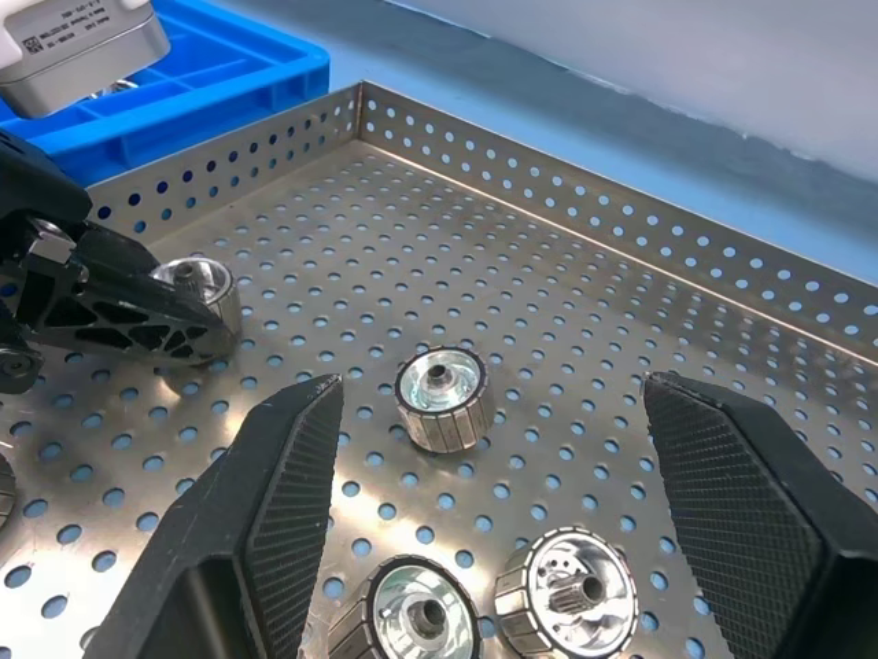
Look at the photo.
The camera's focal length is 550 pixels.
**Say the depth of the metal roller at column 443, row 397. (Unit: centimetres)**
20.3

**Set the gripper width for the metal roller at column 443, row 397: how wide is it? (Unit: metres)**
0.034

